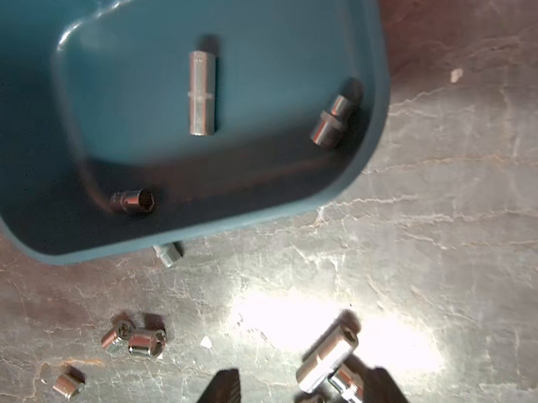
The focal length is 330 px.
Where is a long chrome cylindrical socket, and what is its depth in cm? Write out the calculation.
Location: (323, 361)
Edges: (299, 385), (353, 331)
Size in the image = sqrt((353 - 299)**2 + (385 - 331)**2) = 76 px
True size ~ 5.0 cm
Distance = focal length * true size / size in the image = 330 * 5.0 / 76 = 21.7 cm
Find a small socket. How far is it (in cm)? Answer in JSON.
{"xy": [146, 340], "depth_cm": 25.4}
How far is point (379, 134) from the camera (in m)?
0.134
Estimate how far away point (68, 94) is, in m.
0.250
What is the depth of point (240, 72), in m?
0.212
